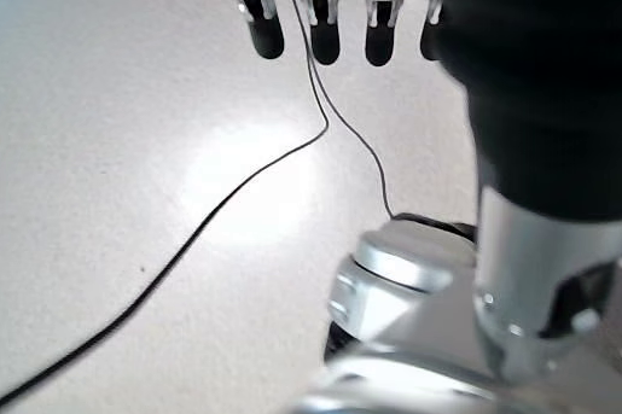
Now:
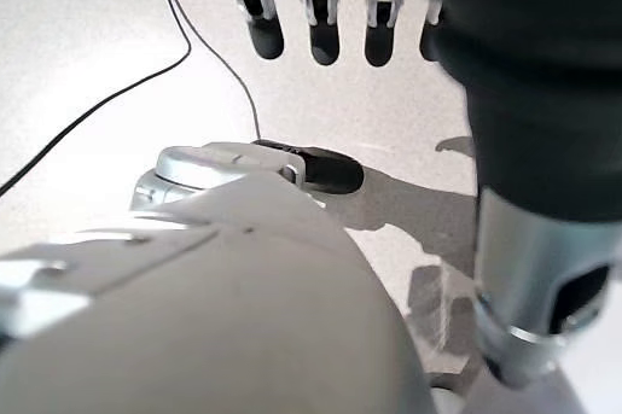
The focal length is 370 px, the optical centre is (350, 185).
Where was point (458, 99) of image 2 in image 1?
out of view
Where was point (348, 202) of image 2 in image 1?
hidden
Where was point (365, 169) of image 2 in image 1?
hidden
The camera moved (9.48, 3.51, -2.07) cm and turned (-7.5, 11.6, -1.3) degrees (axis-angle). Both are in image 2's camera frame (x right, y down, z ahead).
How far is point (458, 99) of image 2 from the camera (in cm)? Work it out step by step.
In image 1: out of view, so can't triangulate
Depth by eye ≈ 62.3 cm
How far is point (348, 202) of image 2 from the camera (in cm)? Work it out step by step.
In image 1: hidden, so can't triangulate
Depth by eye ≈ 60.4 cm
